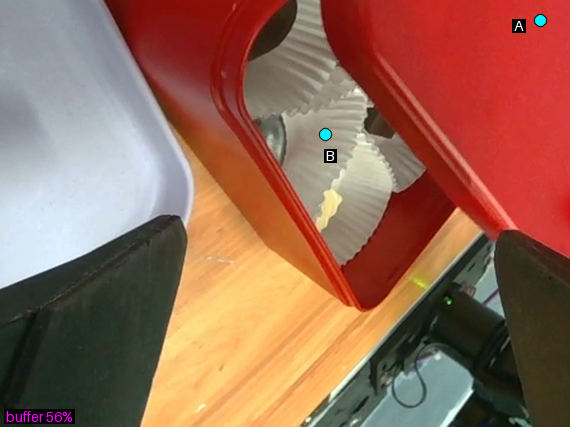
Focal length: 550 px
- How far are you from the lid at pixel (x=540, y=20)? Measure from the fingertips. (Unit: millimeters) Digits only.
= 87
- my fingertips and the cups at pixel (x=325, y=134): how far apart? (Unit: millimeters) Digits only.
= 70
